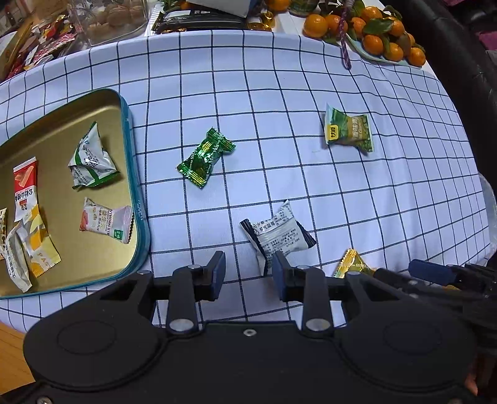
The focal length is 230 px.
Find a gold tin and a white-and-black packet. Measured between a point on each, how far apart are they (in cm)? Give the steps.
Gold tin: at (132, 174), depth ~ 19.4 cm
White-and-black packet: at (275, 233), depth ~ 20.1 cm
Gap in the image plane ~ 14.2 cm
Depth gap = 20.1 - 19.4 = 0.7 cm
Distance = sqrt(gap in the image plane**2 + depth gap**2) = sqrt(14.2**2 + 0.7**2) = 14.2 cm
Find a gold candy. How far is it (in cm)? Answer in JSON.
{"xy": [351, 264], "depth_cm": 21.9}
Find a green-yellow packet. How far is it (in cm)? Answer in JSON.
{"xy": [348, 129], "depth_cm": 23.6}
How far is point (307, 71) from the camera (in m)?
0.281
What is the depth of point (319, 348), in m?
0.050
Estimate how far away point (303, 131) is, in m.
0.255
